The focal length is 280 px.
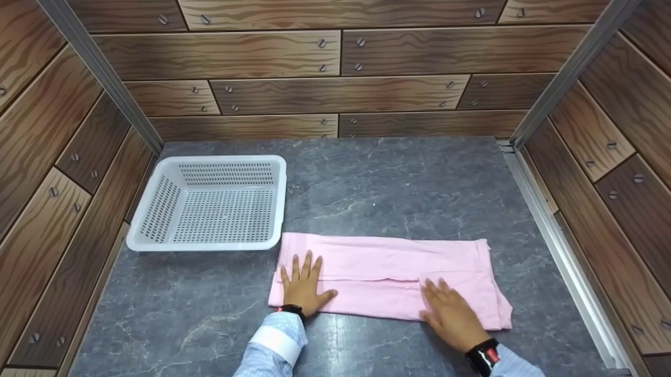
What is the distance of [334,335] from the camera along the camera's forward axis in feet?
2.028

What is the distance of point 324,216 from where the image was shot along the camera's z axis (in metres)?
0.780

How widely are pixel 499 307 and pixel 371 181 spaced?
430 millimetres

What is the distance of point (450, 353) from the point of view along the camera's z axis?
596 millimetres

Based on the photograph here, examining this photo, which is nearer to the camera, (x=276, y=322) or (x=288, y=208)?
(x=276, y=322)

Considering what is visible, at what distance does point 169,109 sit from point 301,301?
0.669 m

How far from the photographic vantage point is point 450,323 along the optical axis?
21.50 inches

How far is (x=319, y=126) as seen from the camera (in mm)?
907

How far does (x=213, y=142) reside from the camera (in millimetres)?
945

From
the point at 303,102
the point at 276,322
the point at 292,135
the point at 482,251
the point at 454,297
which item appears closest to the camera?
the point at 276,322

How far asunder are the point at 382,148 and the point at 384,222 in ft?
0.867

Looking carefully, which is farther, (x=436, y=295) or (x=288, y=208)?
(x=288, y=208)

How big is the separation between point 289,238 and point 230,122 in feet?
1.366

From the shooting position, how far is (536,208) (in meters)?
0.831

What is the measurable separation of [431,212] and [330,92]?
43.5cm

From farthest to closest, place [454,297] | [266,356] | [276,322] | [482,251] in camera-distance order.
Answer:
[482,251]
[454,297]
[276,322]
[266,356]

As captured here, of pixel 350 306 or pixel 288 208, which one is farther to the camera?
pixel 288 208

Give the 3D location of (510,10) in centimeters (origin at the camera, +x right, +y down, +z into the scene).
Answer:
(41.3, -38.2, 63.2)

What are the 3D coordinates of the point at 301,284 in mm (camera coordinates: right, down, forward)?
(-52, 231, 645)

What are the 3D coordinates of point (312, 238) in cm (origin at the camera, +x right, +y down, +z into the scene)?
(-3.3, 14.6, 73.6)

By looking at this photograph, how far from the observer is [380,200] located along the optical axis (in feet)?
2.648

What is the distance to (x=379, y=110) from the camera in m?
0.853

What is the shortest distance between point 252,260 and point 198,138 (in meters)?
0.474
